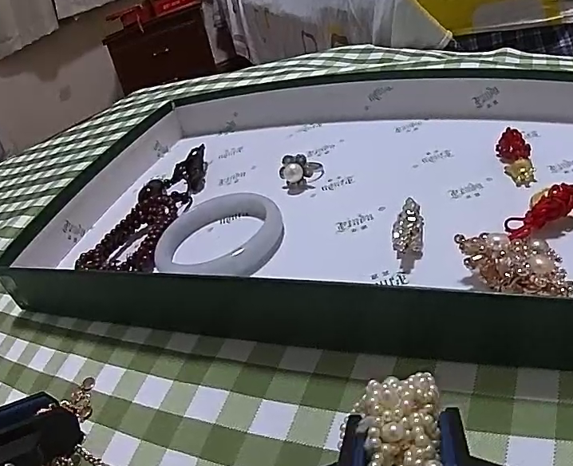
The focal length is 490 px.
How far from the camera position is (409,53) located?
508mm

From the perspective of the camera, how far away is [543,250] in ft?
0.571

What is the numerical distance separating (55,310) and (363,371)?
0.596ft

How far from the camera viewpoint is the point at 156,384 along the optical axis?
19.3 centimetres

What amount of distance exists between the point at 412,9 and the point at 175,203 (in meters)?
0.384

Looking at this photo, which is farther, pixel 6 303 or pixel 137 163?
pixel 137 163

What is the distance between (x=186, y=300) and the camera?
0.192 metres

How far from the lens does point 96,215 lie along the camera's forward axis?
334mm

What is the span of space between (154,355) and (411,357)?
0.368 feet

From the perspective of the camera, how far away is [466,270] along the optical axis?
0.632 ft

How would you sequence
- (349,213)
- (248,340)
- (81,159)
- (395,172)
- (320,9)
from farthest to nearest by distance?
(320,9)
(81,159)
(395,172)
(349,213)
(248,340)

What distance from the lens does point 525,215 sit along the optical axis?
0.200 m

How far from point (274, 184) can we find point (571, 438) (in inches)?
8.61

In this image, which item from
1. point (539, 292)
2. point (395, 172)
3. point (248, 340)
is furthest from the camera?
point (395, 172)

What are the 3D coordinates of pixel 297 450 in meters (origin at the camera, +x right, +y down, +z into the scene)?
(0.002, 0.070, 0.149)

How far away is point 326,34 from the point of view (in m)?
0.804

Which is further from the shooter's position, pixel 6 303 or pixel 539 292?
pixel 6 303

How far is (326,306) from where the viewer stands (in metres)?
0.162

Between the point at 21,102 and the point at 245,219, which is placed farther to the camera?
the point at 21,102

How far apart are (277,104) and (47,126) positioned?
256.8cm

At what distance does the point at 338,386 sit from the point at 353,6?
62.7 cm

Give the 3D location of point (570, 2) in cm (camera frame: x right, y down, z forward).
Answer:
(35.5, -33.2, 53.0)

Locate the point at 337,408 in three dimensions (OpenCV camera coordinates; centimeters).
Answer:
(1.6, 5.9, 15.8)
